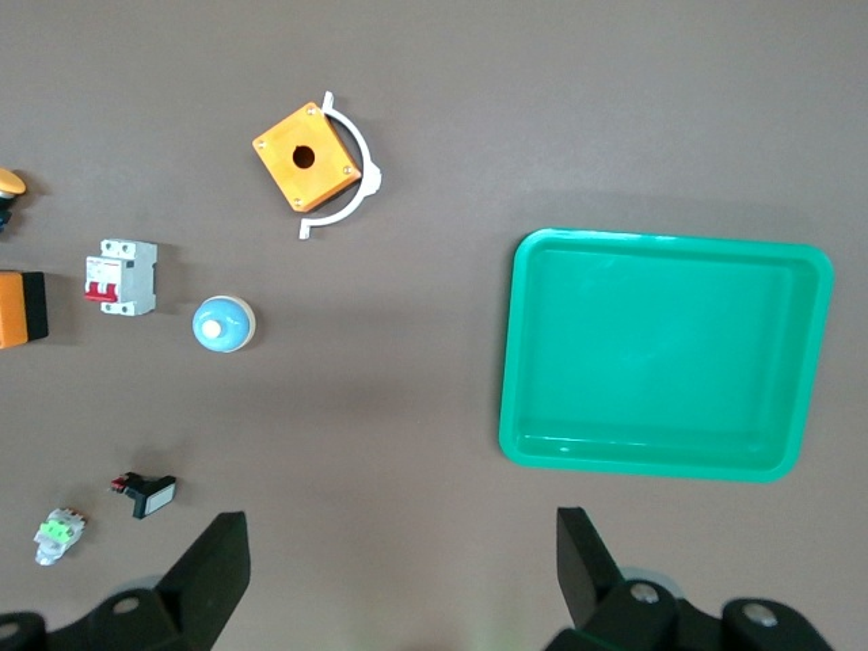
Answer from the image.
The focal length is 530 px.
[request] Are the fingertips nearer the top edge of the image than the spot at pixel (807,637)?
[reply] Yes.
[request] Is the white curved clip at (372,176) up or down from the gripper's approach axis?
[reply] It's up in the gripper's frame.
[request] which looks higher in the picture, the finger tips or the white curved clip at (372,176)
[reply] The white curved clip at (372,176) is higher in the picture.
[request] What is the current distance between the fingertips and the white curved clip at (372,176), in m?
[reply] Something like 0.445 m.
